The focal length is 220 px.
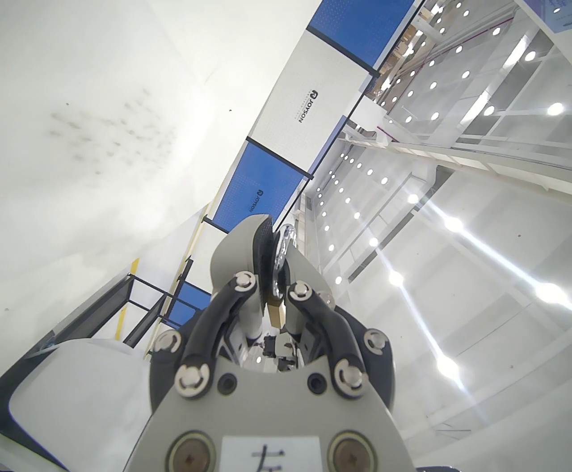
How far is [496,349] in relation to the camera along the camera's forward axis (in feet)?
16.275

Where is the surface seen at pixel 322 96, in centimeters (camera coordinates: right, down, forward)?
(54.1, -173.0, 258.6)

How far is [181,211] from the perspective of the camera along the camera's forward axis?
41.8 centimetres

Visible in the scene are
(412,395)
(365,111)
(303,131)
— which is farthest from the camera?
(365,111)

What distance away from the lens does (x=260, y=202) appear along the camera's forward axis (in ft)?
11.239

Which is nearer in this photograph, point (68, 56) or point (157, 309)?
point (68, 56)

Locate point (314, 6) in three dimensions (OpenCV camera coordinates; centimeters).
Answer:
(7.5, -47.9, 41.3)

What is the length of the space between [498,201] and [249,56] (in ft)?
30.123

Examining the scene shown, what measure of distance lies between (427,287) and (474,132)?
18.876ft

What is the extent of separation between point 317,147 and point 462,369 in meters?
7.179

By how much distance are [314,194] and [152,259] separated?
9.903 meters

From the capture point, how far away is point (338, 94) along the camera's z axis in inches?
100.48

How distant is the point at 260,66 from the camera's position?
0.362 m

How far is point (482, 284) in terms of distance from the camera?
19.665ft

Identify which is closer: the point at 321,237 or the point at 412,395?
the point at 412,395

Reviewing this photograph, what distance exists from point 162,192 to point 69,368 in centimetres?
33.7

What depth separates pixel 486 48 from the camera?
22.448ft

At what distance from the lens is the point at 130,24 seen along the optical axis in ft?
0.379

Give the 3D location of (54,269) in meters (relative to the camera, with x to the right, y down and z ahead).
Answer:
(-0.199, 0.029, 0.177)

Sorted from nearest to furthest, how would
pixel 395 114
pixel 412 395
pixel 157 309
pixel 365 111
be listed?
1. pixel 157 309
2. pixel 412 395
3. pixel 365 111
4. pixel 395 114

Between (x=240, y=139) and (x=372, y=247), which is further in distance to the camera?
(x=372, y=247)

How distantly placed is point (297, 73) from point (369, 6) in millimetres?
988

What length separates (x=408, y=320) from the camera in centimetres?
735.9
